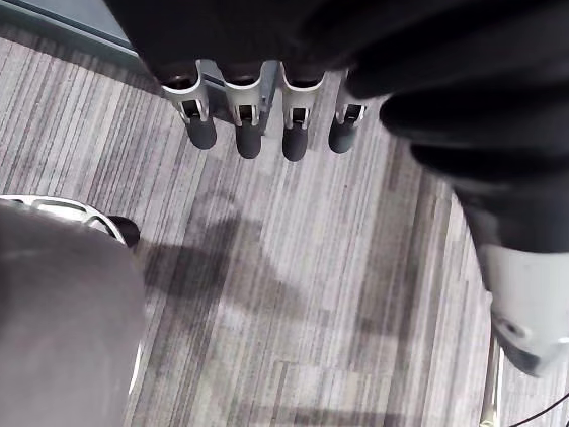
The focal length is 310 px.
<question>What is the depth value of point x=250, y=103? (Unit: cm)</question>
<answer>Approximately 14.1 centimeters</answer>
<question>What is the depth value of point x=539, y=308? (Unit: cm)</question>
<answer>Approximately 9.1 centimeters</answer>
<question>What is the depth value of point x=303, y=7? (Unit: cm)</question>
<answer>Approximately 6.3 centimeters</answer>
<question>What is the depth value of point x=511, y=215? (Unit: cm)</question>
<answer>Approximately 7.5 centimeters</answer>
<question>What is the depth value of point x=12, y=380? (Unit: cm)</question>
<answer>Approximately 14.6 centimeters</answer>
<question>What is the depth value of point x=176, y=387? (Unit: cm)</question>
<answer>Approximately 56.1 centimeters</answer>
